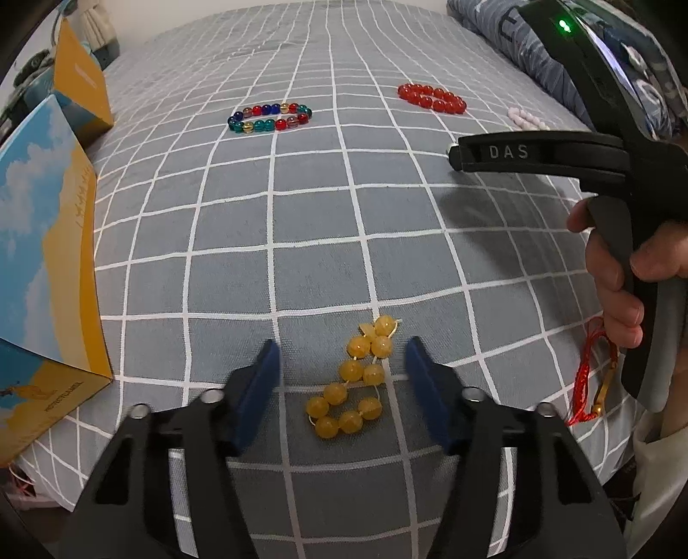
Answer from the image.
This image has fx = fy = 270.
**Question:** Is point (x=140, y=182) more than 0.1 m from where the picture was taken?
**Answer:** Yep.

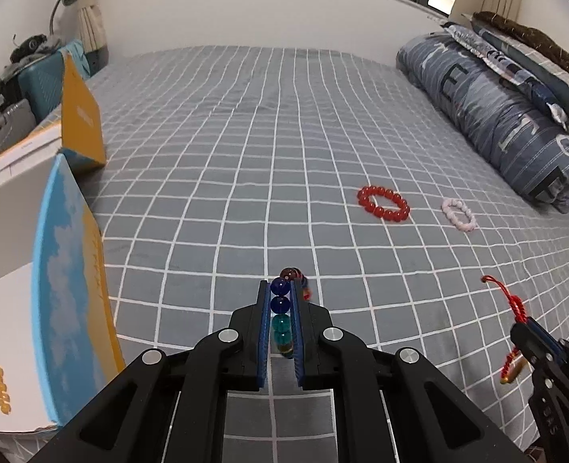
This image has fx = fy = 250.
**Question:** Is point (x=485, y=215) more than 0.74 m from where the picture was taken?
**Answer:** Nope.

